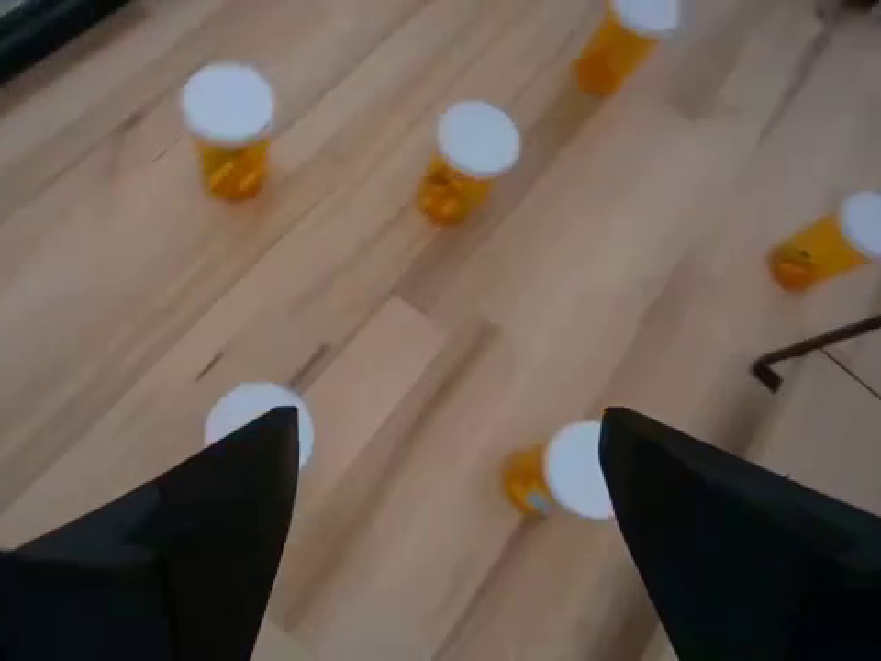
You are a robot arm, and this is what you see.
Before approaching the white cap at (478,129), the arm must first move 28 mm to the right and 51 mm up.
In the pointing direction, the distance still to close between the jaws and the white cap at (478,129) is 246 mm.
